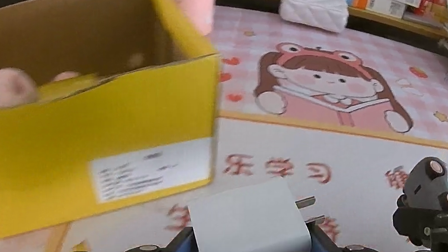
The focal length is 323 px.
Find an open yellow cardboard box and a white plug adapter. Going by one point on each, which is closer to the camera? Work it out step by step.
Open yellow cardboard box: at (58, 133), depth ≈ 16.3 cm
White plug adapter: at (252, 237), depth ≈ 12.9 cm
Depths: 12.9 < 16.3
Answer: white plug adapter
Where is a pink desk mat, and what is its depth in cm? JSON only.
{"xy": [338, 138], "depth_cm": 33.2}
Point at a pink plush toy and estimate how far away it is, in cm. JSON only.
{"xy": [5, 88], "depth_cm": 17.7}
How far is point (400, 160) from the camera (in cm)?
32.2
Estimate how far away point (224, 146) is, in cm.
30.0
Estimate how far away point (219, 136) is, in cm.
31.0
